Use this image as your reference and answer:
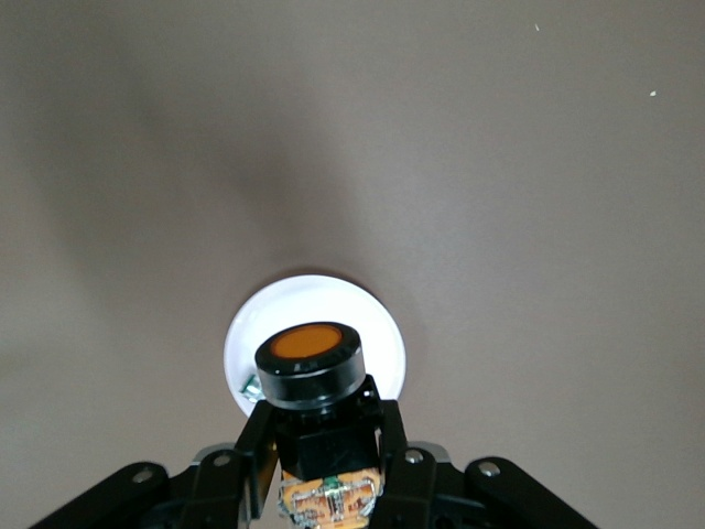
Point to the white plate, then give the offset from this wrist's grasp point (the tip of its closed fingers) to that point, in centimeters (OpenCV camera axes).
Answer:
[380, 332], offset (3.7, 0.8, 27.4)

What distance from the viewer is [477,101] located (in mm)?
408

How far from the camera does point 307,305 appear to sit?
43.8cm

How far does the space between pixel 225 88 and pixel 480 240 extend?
0.29 meters

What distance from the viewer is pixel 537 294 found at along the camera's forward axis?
0.44 metres

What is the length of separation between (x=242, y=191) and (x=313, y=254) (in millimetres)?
94

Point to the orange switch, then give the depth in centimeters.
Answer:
(307, 364), 12.9 centimeters

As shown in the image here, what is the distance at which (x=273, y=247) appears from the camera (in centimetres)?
43.4

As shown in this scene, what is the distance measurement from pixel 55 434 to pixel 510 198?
0.55 meters

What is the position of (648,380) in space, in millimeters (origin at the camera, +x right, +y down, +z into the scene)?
(311, 122, 448)

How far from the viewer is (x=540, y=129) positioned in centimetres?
41.0

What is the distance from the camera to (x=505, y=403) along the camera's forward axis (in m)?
0.46

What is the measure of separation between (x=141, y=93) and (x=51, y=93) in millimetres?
89

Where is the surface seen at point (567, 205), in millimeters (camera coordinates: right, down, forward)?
(211, -60, 421)

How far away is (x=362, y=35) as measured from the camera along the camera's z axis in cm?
40.0

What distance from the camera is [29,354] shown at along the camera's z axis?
45.7 cm

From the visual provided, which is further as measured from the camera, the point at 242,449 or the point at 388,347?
the point at 388,347

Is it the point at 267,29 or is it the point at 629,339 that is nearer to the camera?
the point at 267,29

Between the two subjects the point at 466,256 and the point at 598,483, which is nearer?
the point at 466,256
